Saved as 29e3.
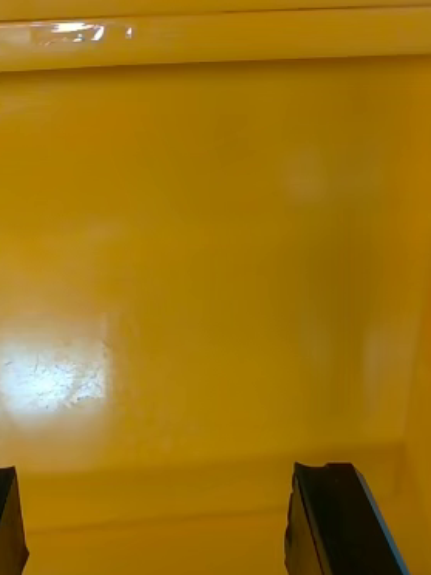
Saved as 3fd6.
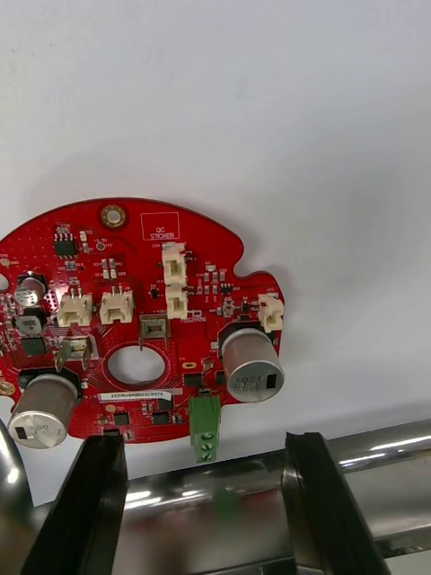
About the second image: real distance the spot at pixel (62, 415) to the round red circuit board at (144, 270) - 0.048m
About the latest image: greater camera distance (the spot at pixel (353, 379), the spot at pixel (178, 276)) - The spot at pixel (353, 379)
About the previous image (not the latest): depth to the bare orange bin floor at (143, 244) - 0.283m
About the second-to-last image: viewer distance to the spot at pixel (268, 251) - 0.295m
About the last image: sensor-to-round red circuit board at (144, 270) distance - 0.095m
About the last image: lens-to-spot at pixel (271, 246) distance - 0.109m
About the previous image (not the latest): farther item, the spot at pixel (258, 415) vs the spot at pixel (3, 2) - The spot at pixel (258, 415)
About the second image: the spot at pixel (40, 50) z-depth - 0.087m
